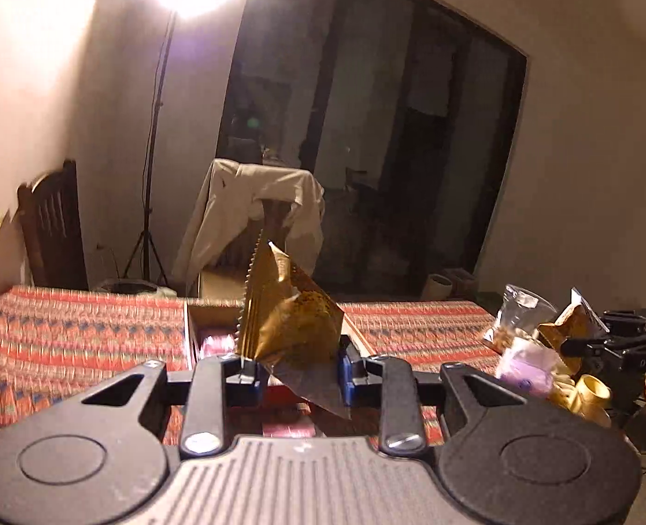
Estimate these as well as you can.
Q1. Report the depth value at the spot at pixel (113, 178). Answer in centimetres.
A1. The camera is 145.1 cm from the spot at pixel (113, 178).

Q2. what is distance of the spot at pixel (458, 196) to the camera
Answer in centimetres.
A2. 259.9 cm.

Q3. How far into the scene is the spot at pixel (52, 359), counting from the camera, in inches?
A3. 17.6 in, roughly.

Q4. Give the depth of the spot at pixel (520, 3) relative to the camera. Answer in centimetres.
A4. It's roughly 195.6 cm from the lens.

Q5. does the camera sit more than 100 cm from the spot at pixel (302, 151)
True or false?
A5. True.

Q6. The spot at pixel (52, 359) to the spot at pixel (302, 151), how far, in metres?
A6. Roughly 1.873 m.

